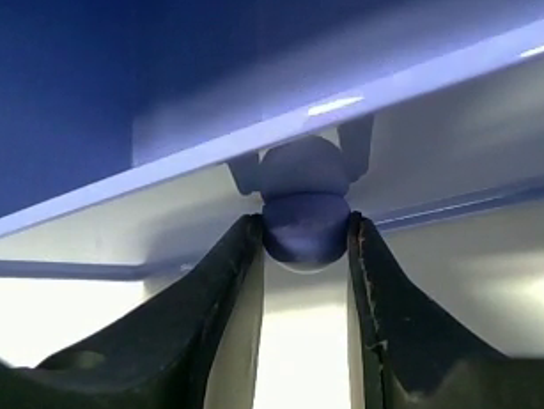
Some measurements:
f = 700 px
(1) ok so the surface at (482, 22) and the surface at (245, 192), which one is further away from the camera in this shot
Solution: the surface at (482, 22)
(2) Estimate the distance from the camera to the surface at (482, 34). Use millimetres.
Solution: 160mm
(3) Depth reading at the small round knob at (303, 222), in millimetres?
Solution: 138mm
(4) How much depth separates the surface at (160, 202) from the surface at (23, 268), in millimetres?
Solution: 64mm
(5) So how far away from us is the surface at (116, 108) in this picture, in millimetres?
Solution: 249mm
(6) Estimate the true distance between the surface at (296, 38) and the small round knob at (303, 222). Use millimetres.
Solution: 86mm
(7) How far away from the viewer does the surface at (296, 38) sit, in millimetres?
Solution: 205mm
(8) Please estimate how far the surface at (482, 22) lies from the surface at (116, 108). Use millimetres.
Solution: 137mm
